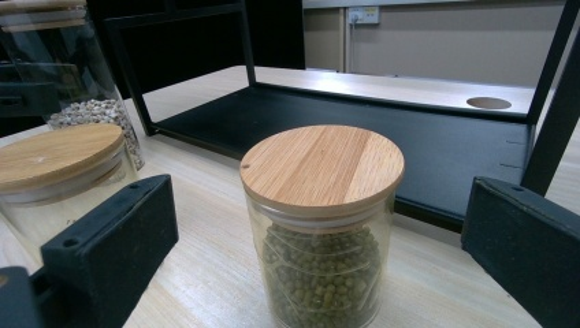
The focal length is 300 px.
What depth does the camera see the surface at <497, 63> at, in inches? 61.4 in.
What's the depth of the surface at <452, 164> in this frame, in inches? 10.5 in.
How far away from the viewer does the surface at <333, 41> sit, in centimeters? 210.6 cm.
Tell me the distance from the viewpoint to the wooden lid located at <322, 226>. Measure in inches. 4.0 in.
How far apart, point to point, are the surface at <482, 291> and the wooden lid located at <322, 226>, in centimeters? 12.0 cm.
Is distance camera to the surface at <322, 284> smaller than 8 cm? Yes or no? No.
